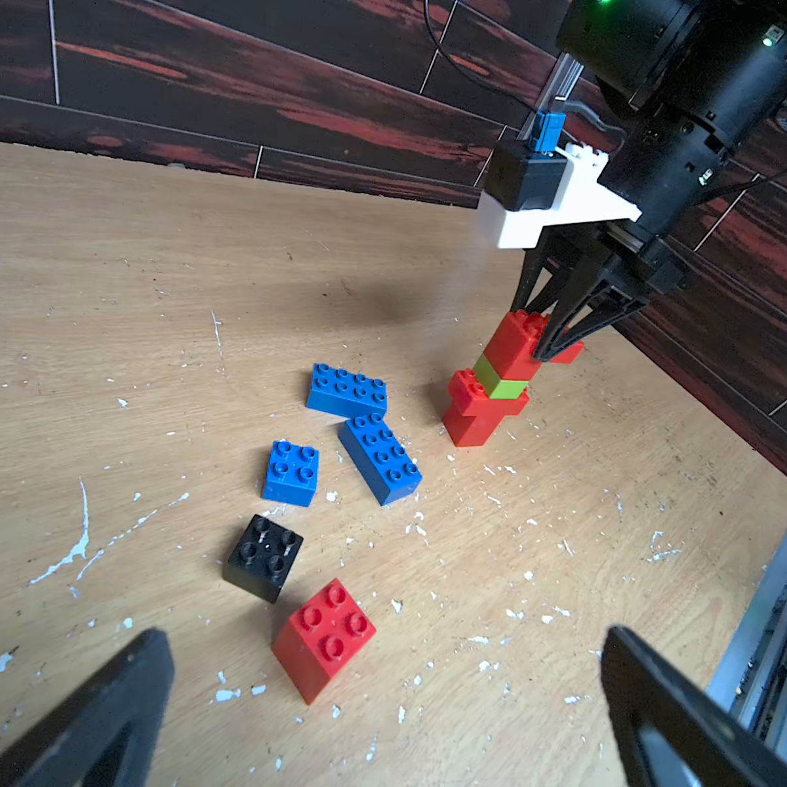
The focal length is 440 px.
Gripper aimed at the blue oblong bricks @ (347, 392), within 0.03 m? No
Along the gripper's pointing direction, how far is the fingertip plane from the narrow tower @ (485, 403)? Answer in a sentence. For the fingertips to be even with the narrow tower @ (485, 403), the arm must advance 0.251 m.
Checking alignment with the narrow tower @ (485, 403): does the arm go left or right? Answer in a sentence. The side of the gripper that the narrow tower @ (485, 403) is on is the right.
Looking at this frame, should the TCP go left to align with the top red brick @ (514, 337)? No
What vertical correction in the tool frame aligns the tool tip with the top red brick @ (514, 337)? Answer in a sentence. The up/down offset of the top red brick @ (514, 337) from the tool axis, in the gripper's frame, is 0.022 m down.
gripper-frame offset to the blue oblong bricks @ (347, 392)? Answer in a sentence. In the end effector's own frame, reaching the blue oblong bricks @ (347, 392) takes a move of 0.021 m to the left, 0.068 m down and 0.253 m forward.
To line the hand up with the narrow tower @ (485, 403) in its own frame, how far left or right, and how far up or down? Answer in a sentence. To line the gripper up with the narrow tower @ (485, 403) in its own frame, it should move 0.089 m to the right and 0.076 m down.
